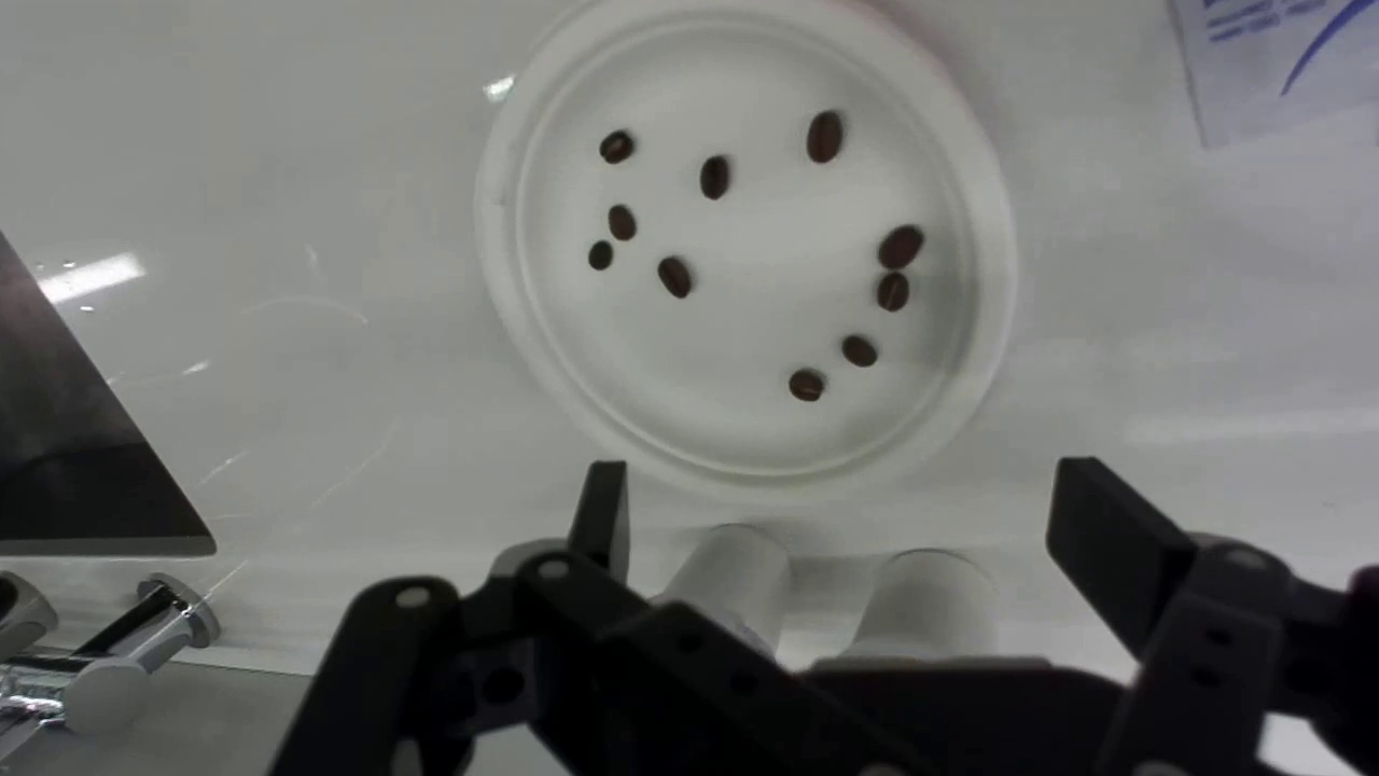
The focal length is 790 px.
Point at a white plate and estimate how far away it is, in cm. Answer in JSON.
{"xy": [706, 73], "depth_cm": 19.5}
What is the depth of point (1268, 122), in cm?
16.1
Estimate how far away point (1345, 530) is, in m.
0.198
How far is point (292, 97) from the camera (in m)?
0.254
